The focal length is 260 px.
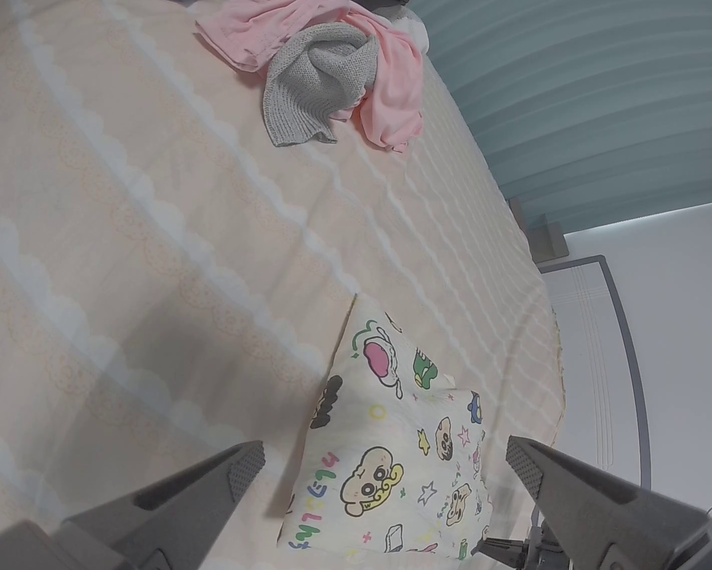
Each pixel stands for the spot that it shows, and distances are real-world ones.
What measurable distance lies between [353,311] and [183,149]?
0.572ft

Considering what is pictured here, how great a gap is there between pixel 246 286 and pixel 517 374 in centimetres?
69.2

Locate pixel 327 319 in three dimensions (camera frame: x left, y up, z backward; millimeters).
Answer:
(23, -27, -205)

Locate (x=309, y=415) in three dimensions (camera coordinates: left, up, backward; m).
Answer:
(0.035, -0.091, -0.170)

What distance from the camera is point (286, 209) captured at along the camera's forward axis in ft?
0.67

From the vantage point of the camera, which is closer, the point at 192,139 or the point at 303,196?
the point at 192,139

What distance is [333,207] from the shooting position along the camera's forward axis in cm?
24.3

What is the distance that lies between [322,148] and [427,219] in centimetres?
20.0

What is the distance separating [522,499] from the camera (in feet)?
1.51

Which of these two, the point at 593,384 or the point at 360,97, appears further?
the point at 593,384

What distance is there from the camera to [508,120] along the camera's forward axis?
1.10m

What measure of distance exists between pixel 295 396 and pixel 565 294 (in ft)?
4.97

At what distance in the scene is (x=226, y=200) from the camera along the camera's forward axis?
167mm

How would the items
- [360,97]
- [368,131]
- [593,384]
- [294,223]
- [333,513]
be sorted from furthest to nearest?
[593,384], [368,131], [360,97], [294,223], [333,513]

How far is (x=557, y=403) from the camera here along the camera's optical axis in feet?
2.17

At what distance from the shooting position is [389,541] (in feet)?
0.42

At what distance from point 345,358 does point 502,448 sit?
0.51 metres

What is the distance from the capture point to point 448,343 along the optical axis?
0.35 metres

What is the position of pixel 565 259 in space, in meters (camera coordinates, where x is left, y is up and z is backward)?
(-1.254, 0.189, -1.285)

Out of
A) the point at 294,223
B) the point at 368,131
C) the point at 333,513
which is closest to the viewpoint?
the point at 333,513

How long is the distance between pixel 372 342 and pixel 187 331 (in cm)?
12.6

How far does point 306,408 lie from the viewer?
17.0 centimetres

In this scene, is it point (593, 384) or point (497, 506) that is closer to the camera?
point (497, 506)
